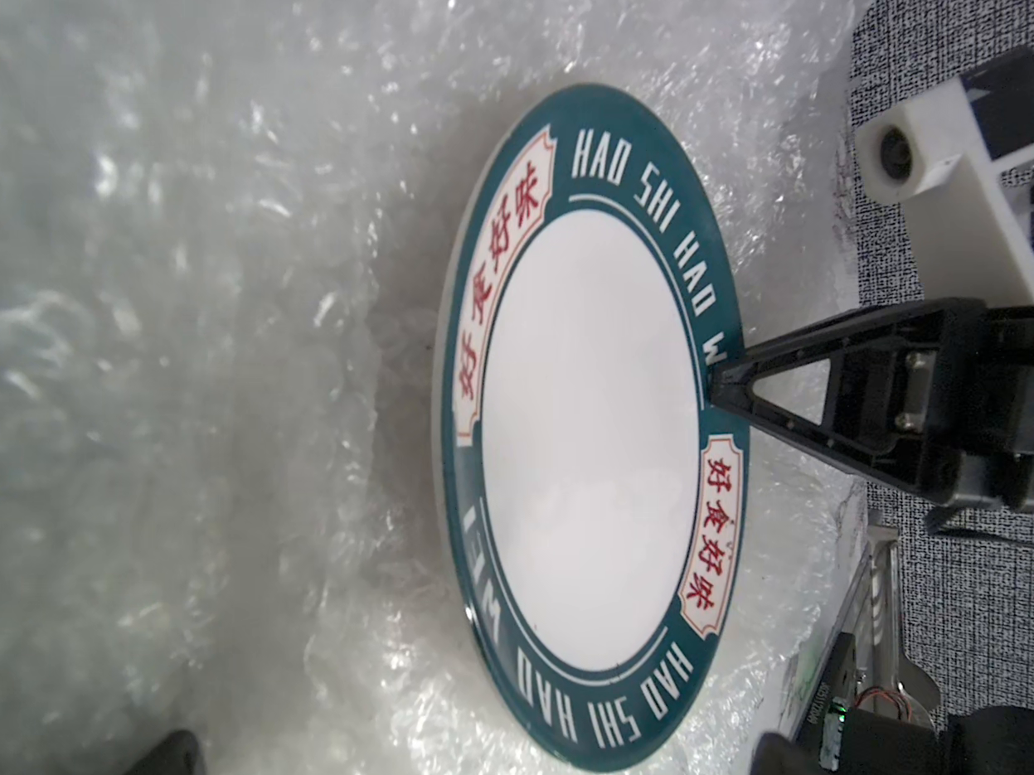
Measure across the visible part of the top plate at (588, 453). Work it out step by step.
True span ≈ 16.6 cm
Opposite edges: (568, 89), (613, 769)
Span in the image = sqrt((613 - 568)^2 + (769 - 89)^2) = 681 px
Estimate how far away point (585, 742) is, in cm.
14.7
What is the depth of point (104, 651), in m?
0.083
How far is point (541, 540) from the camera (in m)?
0.151
